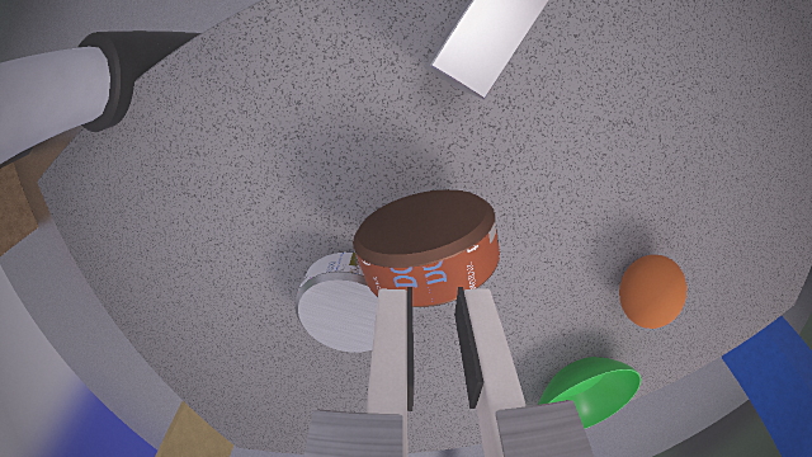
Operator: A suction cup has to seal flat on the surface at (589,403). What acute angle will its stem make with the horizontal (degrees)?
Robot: 38 degrees
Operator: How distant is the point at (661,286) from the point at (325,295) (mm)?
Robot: 265 millimetres
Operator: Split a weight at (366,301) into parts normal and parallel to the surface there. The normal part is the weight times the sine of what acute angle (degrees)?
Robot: 90 degrees
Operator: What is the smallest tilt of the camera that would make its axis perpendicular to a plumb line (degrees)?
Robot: 62 degrees
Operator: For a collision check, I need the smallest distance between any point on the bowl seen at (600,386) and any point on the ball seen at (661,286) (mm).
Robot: 60 millimetres
